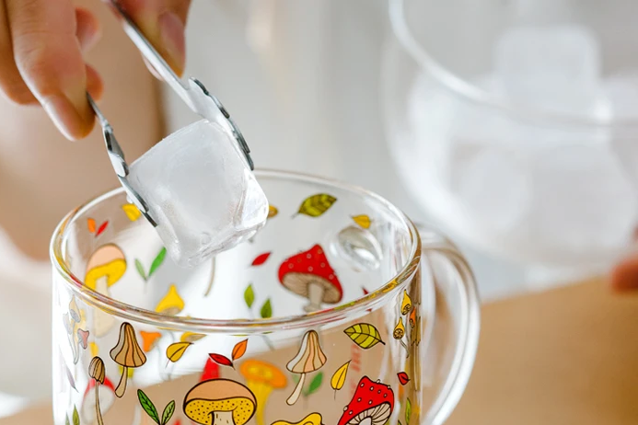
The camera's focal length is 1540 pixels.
I need the actual distance from the mushroom printed glass mug at (250, 421) to the mug handle at (447, 328), not the on-screen one.
=> Roughly 9.5 centimetres in a straight line.
Can you tell how far the mug handle at (447, 328) is from the camera?
=> Approximately 41.0 centimetres.
Give me the range from the camera to the clear glass rim at (243, 324).
=> 31.6 centimetres, roughly.
What distance is the ice cube at (199, 191) from the camera at?
=> Looks like 34.7 centimetres.
How far is the clear glass rim at (243, 324) located from the ice cube at (199, 191)?
=> Looks like 4.5 centimetres.
Using depth, how far is the spot at pixel (205, 128) from the spot at pixel (615, 377)?
=> About 21.7 centimetres.
